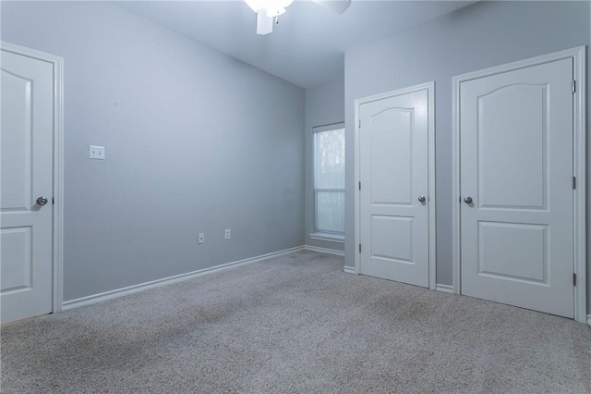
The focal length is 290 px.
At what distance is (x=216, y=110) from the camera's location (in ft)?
11.6

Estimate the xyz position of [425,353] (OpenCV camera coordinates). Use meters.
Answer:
(0.77, 0.93, 1.75)

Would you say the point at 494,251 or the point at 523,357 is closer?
the point at 523,357

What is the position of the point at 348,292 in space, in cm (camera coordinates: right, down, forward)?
(51, 92, 281)

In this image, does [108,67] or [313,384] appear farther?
[108,67]

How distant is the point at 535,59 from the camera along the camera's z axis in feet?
7.73

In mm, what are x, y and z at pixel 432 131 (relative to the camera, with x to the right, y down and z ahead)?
(1351, -641, 2887)

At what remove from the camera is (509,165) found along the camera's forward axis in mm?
2486

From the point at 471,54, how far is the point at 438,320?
2.33m

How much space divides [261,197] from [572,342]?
332 centimetres

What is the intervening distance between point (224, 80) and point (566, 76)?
3286mm

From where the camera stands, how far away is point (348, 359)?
1.69m

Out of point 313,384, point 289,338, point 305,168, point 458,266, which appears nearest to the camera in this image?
point 313,384

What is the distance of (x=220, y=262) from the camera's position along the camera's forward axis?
11.8 ft

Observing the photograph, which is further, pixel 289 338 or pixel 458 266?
pixel 458 266

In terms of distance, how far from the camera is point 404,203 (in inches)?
122

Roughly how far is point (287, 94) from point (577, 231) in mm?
3737

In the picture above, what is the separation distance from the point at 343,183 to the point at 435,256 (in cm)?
193

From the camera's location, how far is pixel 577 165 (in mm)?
2180

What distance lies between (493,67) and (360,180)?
1.60 meters

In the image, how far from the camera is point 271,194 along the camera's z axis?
14.1 ft

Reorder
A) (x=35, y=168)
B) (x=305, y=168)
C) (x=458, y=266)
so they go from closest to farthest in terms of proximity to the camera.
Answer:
(x=35, y=168), (x=458, y=266), (x=305, y=168)

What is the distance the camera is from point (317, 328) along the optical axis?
6.79 feet
